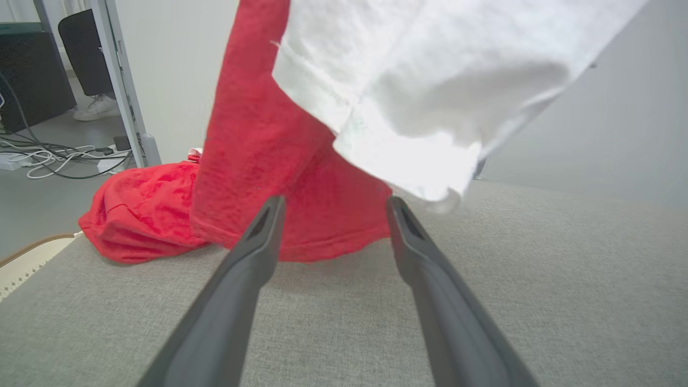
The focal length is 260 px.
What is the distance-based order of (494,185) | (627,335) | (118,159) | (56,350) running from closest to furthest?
(56,350) → (627,335) → (494,185) → (118,159)

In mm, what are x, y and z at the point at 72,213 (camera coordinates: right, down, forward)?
(-955, 92, 897)

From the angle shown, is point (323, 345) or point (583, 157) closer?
point (323, 345)

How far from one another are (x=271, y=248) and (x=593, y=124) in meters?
0.904

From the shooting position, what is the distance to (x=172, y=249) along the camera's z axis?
25.2 cm

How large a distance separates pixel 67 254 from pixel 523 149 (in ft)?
3.022

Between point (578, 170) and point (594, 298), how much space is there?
2.130ft

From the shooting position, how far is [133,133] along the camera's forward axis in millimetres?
906

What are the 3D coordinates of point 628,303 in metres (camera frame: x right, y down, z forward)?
(0.282, 0.115, 0.245)

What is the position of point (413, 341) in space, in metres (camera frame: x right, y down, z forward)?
(0.056, 0.121, 0.206)

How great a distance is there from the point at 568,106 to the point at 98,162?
1.761 m

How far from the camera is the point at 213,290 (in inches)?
2.52

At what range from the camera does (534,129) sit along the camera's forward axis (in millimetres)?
685

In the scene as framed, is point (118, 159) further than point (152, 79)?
Yes

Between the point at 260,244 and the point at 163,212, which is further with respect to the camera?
the point at 163,212

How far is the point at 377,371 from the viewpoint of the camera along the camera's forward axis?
188 millimetres

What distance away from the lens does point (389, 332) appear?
0.689 ft

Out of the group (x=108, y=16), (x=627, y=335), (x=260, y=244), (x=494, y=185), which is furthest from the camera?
(x=108, y=16)

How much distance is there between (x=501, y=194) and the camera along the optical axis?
41.4 cm

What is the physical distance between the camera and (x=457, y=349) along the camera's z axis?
0.055 metres

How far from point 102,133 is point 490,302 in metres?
1.877

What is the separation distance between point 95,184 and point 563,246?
57.68 inches

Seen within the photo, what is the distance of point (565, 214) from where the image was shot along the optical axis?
0.375 m
